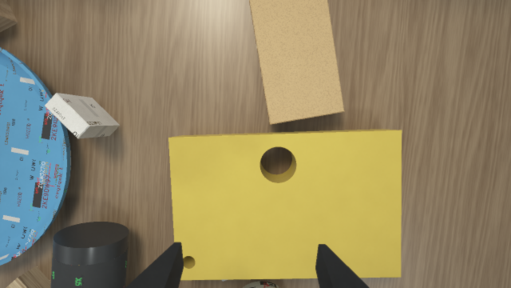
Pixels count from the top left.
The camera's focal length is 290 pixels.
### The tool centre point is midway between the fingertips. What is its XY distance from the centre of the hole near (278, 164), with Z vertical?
4 cm

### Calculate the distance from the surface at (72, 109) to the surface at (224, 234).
17 cm

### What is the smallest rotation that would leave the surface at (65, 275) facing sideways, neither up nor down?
83°

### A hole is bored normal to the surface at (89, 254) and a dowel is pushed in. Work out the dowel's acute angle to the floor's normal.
26°

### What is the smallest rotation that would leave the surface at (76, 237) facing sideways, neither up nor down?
0°

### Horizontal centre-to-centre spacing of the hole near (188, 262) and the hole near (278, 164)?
12 cm

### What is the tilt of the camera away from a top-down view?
5°

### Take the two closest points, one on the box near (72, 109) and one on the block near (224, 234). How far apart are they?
6 cm

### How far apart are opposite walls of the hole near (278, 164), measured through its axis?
3 cm

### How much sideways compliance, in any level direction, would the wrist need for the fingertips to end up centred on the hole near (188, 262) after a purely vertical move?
8 cm

